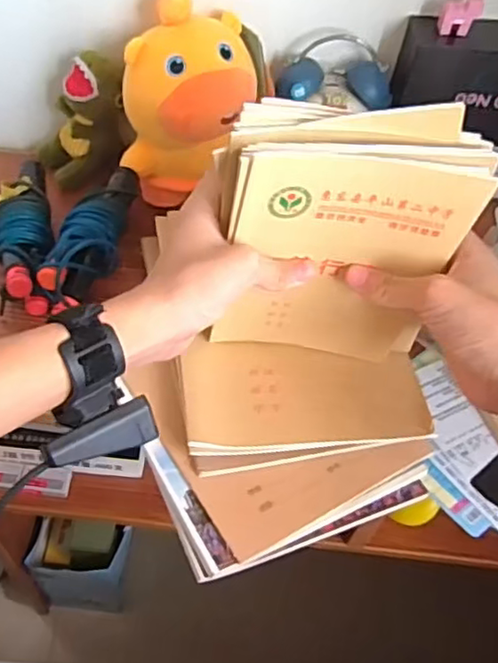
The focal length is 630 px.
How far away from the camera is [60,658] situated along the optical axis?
1097mm

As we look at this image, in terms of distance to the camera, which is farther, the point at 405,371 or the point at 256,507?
the point at 405,371

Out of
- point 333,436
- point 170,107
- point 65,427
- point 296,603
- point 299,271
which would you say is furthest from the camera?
point 296,603

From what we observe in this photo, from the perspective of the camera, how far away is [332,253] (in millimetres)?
441

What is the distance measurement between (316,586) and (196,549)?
35.19 inches

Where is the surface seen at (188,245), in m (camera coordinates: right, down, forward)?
(-0.040, -0.054, 0.408)

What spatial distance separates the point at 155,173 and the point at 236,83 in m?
0.118

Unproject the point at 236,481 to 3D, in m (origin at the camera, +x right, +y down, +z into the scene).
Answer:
(-0.010, 0.113, 0.463)

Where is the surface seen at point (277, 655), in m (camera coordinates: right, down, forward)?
(0.055, 0.648, 1.209)

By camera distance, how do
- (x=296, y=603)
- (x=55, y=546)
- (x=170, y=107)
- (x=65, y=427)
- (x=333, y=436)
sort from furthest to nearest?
(x=296, y=603) > (x=55, y=546) > (x=170, y=107) > (x=333, y=436) > (x=65, y=427)

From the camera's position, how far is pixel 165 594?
1.195m

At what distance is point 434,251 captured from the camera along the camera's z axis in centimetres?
43.0

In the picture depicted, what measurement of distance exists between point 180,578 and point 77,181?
0.839 meters

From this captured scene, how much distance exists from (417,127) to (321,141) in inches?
2.14

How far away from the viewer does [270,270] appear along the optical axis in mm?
422

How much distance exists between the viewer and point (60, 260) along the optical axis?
527mm

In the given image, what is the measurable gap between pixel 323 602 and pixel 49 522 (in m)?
0.569

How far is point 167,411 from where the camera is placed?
0.497m

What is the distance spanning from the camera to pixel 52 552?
3.365 ft

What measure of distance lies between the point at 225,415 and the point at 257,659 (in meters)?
0.941

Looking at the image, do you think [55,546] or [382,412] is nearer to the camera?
[382,412]

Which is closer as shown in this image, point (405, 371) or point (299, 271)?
point (299, 271)

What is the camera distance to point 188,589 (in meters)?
1.209
